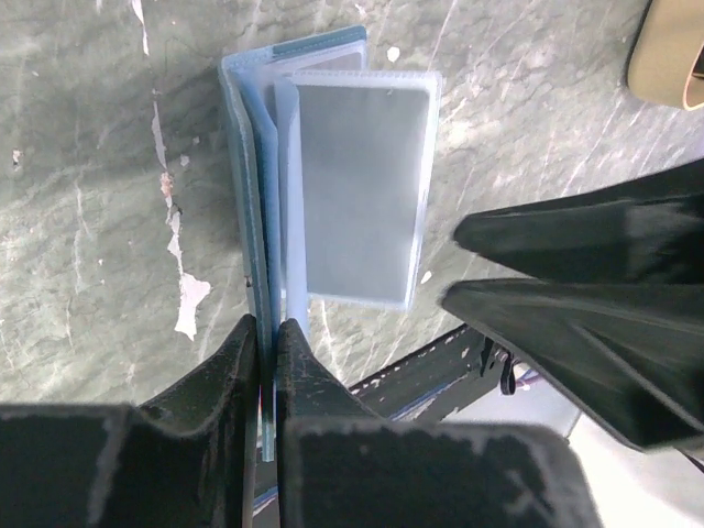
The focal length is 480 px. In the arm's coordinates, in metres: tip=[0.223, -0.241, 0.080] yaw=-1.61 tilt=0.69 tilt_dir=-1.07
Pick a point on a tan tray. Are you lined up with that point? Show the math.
Tan tray: at (677, 48)
Where the gripper would land if it went straight down: (176, 230)
Gap right in the picture ≈ 0.350 m
Gap up in the picture ≈ 0.055 m
Picture right, in the arm's axes = (cos(yaw), sin(yaw)) = (cos(-1.61), sin(-1.61)) = (-0.039, -0.999)
Picture up, in the arm's axes = (-sin(yaw), cos(yaw)) = (0.999, -0.039)
Move = gap right × picture right + gap up × picture up = 0.350 × (-0.039, -0.999) + 0.055 × (0.999, -0.039) = (0.041, -0.352) m
Target = tip + move = (0.223, -0.241) + (0.041, -0.352) = (0.264, -0.593) m
Distance to move = √(0.041² + (-0.352)²) = 0.354 m
Lined up (within 0.02 m)? 0.354 ≥ 0.02, so no
